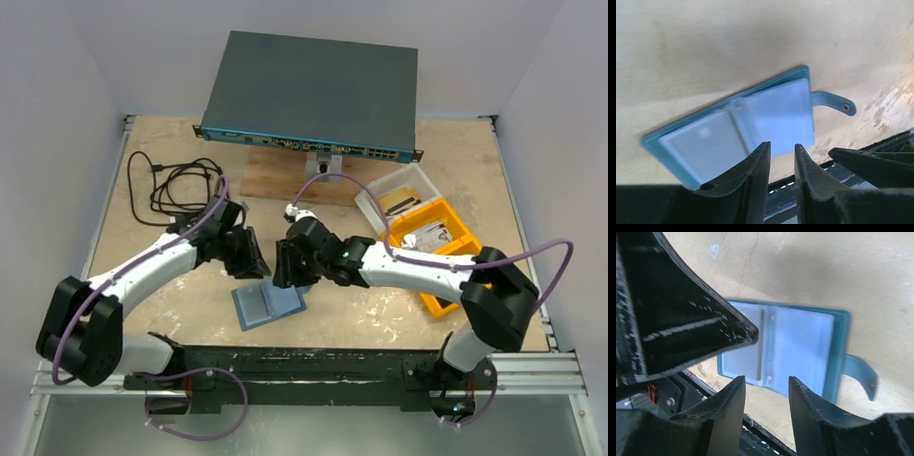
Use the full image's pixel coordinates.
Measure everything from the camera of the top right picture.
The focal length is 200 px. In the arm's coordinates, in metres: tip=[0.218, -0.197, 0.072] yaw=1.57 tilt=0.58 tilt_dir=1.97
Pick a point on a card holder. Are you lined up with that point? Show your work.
Card holder: pixel (737, 123)
Where the gripper would land: (752, 109)
Offset right in the image ≈ -0.018 m
Offset up in the image ≈ -0.010 m
Image right, in the arm's axes = (cos(yaw), sin(yaw)) = (cos(1.57), sin(1.57)) = (0.001, 1.000)
Image up, in the arm's axes = (-sin(yaw), cos(yaw)) = (-1.000, 0.001)
Move = offset right × image right + offset up × image up = -0.018 × (0.001, 1.000) + (-0.010) × (-1.000, 0.001) = (0.010, -0.018) m
Target = tip + move = (0.218, -0.197) + (0.010, -0.018) = (0.228, -0.215) m
Distance to move = √(0.010² + (-0.018)²) = 0.021 m
Lined up (within 0.02 m)? 0.021 ≥ 0.02, so no
